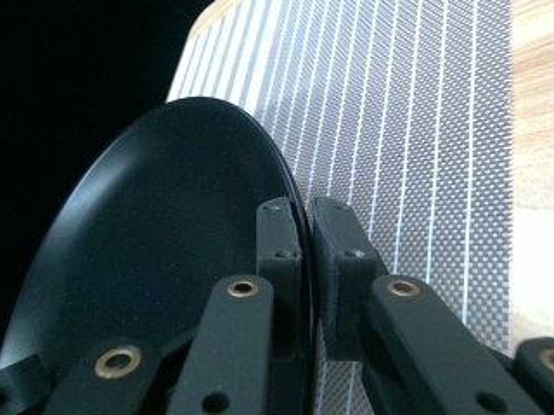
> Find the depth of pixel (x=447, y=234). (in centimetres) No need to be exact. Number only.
13
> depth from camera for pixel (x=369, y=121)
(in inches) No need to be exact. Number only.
7
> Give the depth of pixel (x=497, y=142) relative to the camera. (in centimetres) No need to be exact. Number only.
13
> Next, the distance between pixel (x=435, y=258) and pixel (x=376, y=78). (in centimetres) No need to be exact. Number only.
10
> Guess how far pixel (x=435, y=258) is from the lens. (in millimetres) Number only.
132
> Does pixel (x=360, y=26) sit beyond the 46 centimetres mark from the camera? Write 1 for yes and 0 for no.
0
